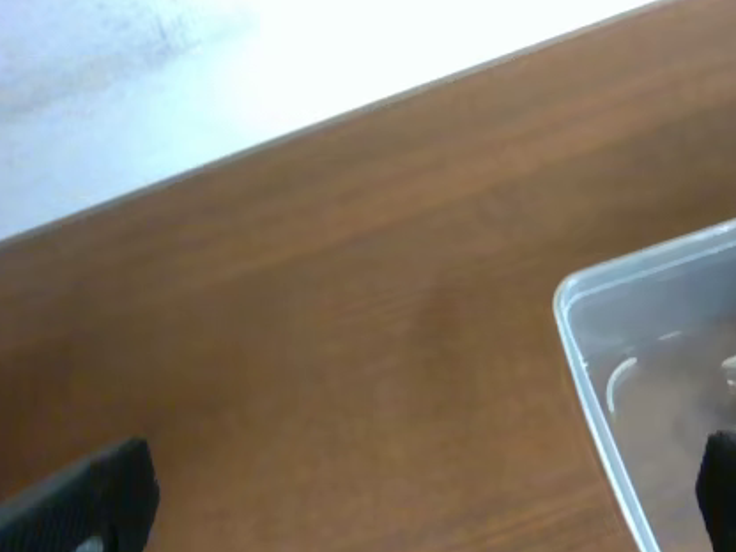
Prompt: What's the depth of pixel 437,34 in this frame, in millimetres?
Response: 518 millimetres

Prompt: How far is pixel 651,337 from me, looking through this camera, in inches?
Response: 13.9 inches

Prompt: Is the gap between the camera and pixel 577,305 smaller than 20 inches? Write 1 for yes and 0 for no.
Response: 1

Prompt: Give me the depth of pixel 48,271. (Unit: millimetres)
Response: 597 millimetres

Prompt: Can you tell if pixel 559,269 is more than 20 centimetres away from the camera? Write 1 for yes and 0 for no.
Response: 1

